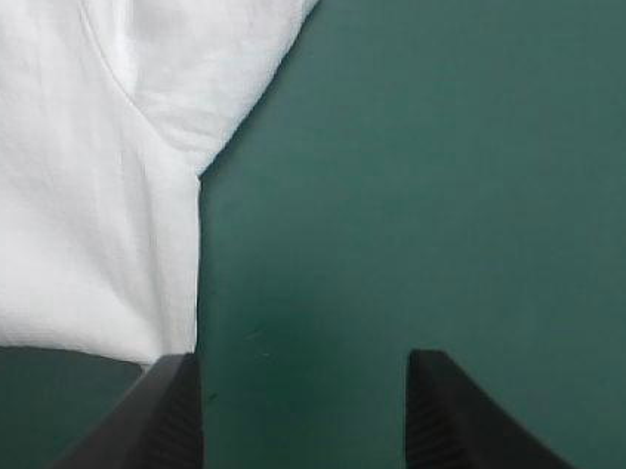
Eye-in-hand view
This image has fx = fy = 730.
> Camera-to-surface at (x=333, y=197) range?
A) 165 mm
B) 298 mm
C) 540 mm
B) 298 mm
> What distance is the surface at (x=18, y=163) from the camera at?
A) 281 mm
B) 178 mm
A) 281 mm
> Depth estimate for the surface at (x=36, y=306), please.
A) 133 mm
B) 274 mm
B) 274 mm
